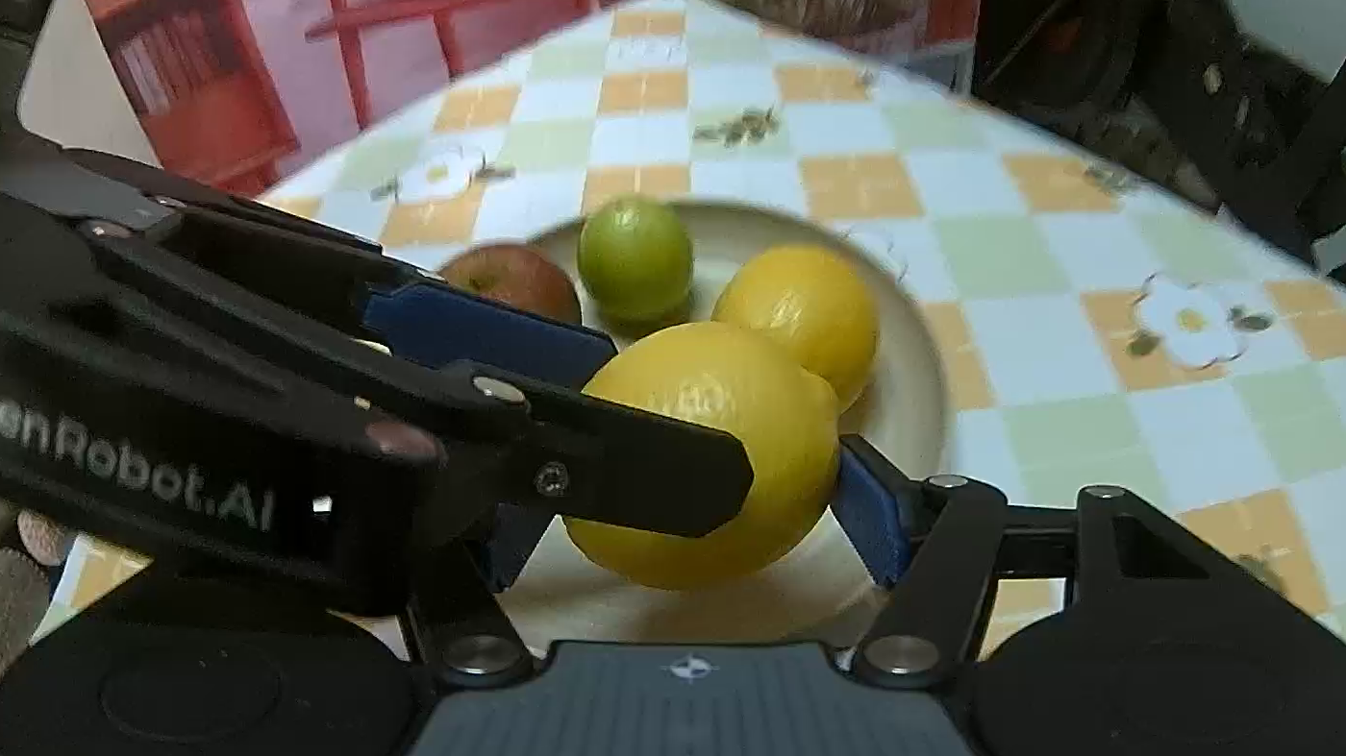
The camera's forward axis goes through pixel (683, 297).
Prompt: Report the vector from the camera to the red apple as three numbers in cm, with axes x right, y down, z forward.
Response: (-5.8, 0.1, 23.0)

